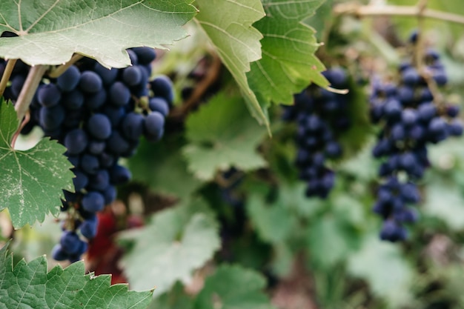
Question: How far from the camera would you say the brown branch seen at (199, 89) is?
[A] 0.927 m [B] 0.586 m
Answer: B

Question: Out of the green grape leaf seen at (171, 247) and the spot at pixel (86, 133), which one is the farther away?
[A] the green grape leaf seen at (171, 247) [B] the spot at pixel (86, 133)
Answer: A

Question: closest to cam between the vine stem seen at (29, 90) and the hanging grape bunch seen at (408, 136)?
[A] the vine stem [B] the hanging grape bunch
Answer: A

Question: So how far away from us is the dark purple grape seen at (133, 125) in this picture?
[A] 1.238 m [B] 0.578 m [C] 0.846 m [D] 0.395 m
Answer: D

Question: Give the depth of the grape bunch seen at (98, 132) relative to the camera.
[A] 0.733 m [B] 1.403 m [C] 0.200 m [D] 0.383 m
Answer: D

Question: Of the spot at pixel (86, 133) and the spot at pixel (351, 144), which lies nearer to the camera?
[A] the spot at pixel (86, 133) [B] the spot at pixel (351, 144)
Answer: A

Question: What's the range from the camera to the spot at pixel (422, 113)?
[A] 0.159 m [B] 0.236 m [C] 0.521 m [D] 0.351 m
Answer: C

